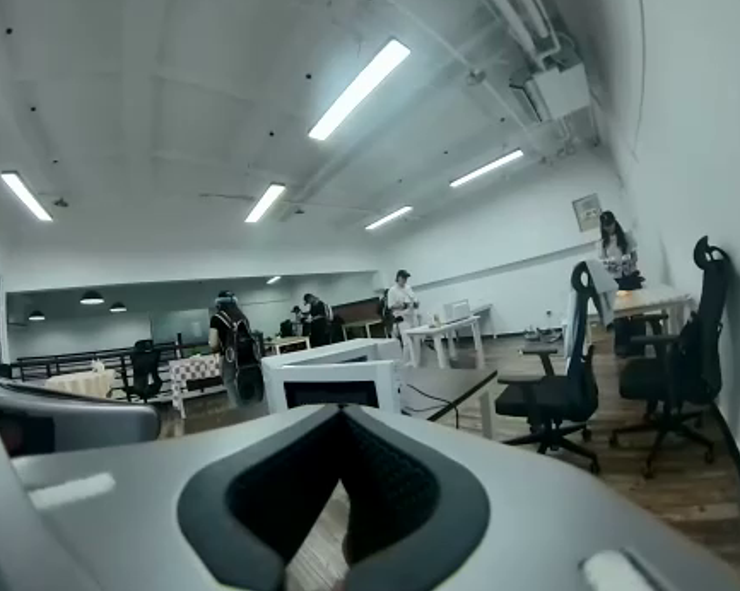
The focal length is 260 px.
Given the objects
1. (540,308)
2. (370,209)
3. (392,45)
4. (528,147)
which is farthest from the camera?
(370,209)

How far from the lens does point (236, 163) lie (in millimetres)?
3440

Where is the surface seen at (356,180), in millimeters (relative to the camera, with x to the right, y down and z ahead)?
(-231, -2135, 4515)

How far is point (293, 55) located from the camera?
76.92 inches

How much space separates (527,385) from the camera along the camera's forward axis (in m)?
1.237

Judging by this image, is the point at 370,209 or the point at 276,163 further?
the point at 370,209

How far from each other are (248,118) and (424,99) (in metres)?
2.202

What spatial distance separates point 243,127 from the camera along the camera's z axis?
110.25 inches

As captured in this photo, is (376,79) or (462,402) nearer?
(462,402)

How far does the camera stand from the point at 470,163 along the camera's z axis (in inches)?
162.25

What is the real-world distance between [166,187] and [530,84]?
5.325 meters

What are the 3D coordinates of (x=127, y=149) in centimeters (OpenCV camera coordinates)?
(-331.9, -201.1, 236.6)

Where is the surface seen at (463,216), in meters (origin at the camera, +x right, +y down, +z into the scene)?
(2.057, -1.703, 5.352)

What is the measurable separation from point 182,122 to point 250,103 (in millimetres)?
945

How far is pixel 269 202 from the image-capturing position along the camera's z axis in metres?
3.340

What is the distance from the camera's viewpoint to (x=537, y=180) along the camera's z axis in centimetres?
419.1

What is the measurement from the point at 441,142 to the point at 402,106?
1271 mm

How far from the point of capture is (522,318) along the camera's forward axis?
4763 mm

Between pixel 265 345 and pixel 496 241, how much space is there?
17.209ft

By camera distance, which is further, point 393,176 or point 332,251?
point 332,251

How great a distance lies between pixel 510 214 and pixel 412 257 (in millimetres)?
2499

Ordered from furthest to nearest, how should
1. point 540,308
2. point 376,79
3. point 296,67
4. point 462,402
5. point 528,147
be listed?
point 540,308 > point 528,147 > point 296,67 > point 376,79 > point 462,402

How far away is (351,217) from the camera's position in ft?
20.112
